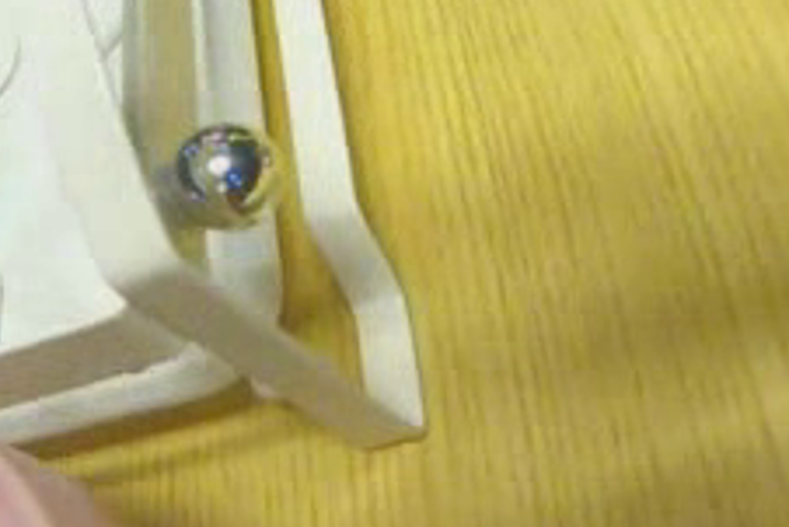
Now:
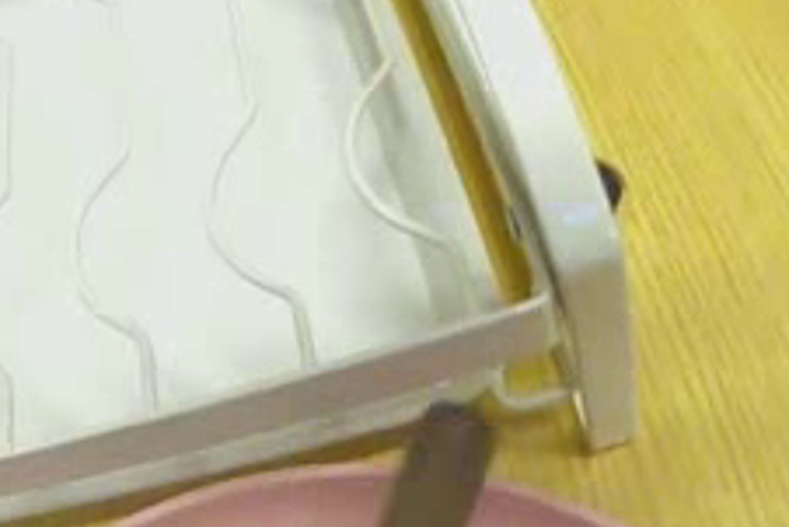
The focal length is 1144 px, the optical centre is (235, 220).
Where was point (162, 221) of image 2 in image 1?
[11, 174]
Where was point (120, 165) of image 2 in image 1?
out of view
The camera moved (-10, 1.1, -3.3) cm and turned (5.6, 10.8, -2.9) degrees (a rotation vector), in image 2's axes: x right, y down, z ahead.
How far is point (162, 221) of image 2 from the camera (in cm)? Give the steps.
Same point in image 1: (11, 174)
Lens distortion: small
With the camera's turn undone = (11, 174) rotated by (-5.6, -10.8, 2.9) degrees = (-225, 269)
Disparity in x = -225 - 162 = -387 px
Pixels from centre = -225 - 235 = -460 px
Depth = (focal length * move right - pixels from centre * move ahead) / disparity = (1144 * (-10) - (-460) * (-3.3)) / (-387) = (-11440 - 1518) / (-387) = -12958 / (-387) = 33.5 cm
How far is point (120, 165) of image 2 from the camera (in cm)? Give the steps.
Same point in image 1: out of view, so can't triangulate
Depth by eye ~ 35.4 cm
